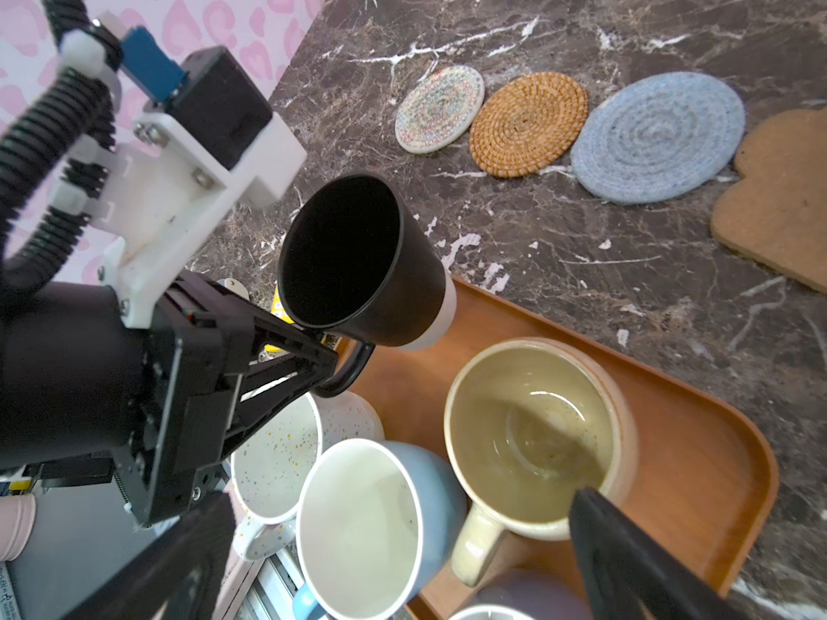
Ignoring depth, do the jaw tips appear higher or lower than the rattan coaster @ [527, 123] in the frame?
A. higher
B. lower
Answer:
B
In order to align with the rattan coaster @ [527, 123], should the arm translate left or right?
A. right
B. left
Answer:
A
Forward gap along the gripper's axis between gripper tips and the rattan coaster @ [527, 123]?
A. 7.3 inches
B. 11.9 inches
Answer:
B
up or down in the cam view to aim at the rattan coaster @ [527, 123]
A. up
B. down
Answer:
A
